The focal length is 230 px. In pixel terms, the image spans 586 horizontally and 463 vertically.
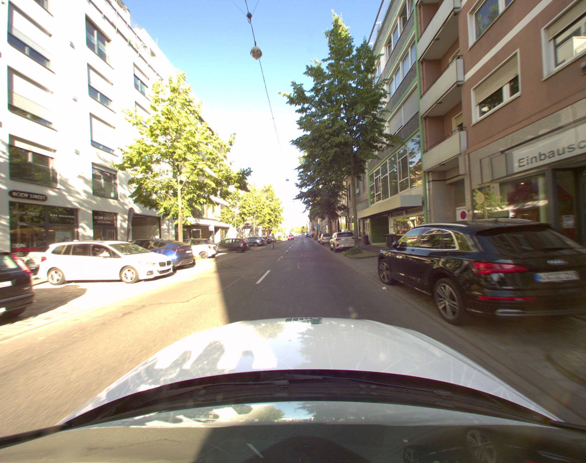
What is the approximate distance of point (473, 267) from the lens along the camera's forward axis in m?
3.16

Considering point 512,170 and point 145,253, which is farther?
point 145,253

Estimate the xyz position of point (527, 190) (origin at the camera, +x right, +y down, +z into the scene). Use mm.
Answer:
(8452, -1454, 7856)

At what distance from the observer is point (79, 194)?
43.5ft

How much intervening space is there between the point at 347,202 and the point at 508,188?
2446 cm

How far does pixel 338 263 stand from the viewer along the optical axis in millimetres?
10957

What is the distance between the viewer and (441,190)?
11.1 m

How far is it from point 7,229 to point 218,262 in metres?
8.75

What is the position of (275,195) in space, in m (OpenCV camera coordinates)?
(-3.46, -7.33, 46.56)

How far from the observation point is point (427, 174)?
11.4 metres

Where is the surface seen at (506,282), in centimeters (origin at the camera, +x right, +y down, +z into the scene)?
(284, 67, 291)

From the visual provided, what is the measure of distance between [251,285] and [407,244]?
14.5ft

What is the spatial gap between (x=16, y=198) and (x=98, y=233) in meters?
6.64

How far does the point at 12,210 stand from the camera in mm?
10359

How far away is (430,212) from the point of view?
11.4m

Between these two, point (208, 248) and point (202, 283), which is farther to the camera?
point (208, 248)

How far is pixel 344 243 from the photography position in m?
16.6

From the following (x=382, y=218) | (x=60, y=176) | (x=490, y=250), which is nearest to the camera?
(x=490, y=250)

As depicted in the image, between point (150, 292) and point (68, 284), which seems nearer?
point (150, 292)

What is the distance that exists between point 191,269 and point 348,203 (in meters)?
24.3

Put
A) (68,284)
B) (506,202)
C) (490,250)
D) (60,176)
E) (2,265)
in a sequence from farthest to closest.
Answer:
(60,176) > (68,284) > (506,202) > (2,265) > (490,250)

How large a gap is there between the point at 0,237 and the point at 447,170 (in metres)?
20.1

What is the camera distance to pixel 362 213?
19097 mm
